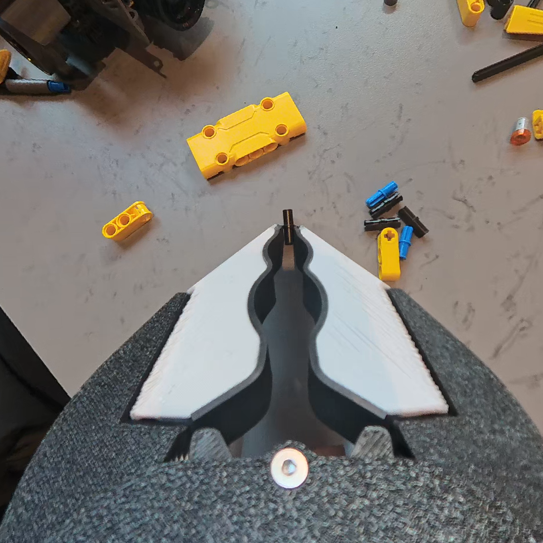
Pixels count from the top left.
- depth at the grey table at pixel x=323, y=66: 16.7 cm
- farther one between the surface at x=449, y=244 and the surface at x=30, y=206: the surface at x=30, y=206
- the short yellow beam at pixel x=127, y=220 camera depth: 16.3 cm
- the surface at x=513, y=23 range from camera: 15.0 cm
